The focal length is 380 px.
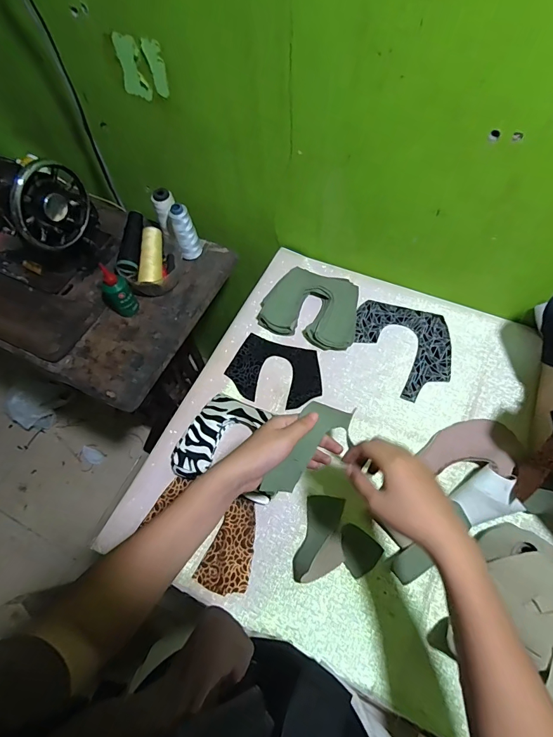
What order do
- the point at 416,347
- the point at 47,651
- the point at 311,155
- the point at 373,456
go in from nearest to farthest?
1. the point at 47,651
2. the point at 373,456
3. the point at 311,155
4. the point at 416,347

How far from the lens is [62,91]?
682 millimetres

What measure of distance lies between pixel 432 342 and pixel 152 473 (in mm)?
503

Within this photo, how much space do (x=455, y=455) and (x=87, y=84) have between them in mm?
850

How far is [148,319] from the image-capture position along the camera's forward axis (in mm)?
728

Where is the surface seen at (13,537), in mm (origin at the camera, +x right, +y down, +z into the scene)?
(-842, 542, 1223)

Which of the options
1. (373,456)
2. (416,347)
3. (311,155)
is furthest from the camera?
(416,347)

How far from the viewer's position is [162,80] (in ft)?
1.955

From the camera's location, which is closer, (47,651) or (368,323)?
(47,651)

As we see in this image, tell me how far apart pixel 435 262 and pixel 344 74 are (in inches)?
12.13

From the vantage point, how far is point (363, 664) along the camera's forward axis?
0.461 m

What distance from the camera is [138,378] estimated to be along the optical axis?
2.205 feet

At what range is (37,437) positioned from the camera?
1.373 metres

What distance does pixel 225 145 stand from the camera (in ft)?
2.134

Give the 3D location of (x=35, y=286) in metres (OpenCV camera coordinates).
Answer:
(-0.461, -0.156, 0.736)

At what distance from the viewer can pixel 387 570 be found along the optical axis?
1.662ft

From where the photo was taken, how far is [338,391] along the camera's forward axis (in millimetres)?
628

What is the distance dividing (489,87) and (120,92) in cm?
57.4

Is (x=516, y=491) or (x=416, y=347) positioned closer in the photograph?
(x=516, y=491)

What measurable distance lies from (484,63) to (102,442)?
145.7 centimetres

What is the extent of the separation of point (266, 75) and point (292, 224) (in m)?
0.240

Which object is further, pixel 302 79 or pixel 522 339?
pixel 522 339

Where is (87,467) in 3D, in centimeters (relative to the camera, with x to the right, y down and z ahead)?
(-65.5, 34.5, 132.7)
